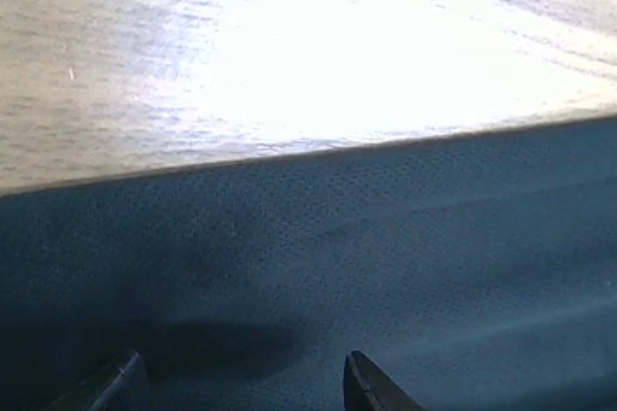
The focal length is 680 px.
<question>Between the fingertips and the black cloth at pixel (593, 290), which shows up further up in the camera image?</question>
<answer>In the camera image, the black cloth at pixel (593, 290) appears further up.</answer>
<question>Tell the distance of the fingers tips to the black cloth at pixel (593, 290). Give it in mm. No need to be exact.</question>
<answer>The gap is 130 millimetres.</answer>
